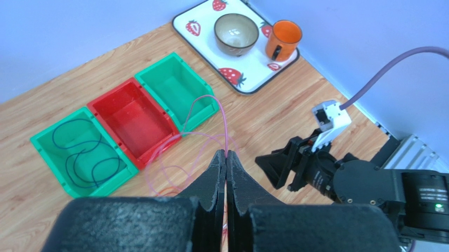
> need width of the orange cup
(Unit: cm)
Approximately 8.1 cm.
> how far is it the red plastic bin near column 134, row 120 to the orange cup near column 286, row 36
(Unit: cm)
Approximately 48.3 cm.
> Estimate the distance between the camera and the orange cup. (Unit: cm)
Approximately 66.1 cm.
